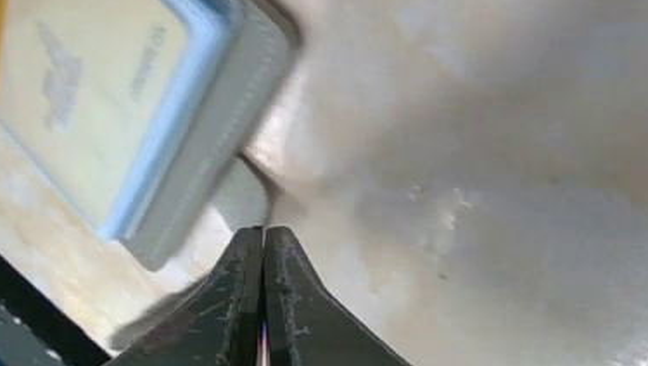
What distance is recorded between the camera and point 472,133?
0.13m

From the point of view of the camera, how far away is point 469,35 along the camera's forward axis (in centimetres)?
11.9

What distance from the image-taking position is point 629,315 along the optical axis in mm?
131

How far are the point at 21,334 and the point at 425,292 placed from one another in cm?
23.9

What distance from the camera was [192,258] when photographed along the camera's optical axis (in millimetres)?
208

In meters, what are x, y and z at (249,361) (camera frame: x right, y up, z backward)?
(-0.009, -0.021, -0.088)

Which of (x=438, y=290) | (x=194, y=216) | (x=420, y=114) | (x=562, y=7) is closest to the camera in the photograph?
(x=562, y=7)

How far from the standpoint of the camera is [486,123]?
12.7 centimetres

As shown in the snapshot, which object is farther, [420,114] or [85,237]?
[85,237]

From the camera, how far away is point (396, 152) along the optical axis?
0.466 feet

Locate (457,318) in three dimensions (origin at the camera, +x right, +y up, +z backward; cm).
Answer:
(2.7, -2.8, -15.7)

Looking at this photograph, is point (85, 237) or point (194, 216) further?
point (85, 237)

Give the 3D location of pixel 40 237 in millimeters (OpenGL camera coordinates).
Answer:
(-102, -19, -265)

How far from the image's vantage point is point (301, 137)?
155 mm

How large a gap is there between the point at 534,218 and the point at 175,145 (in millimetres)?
80

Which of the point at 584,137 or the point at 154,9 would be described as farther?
the point at 154,9

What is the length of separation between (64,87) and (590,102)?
0.12 metres

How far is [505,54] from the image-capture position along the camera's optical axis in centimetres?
11.8

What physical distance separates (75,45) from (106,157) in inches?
1.19

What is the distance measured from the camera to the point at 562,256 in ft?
0.43

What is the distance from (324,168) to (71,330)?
0.637 ft

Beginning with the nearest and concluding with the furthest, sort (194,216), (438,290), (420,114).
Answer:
1. (420,114)
2. (438,290)
3. (194,216)

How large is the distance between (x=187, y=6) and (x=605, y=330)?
9.6 cm
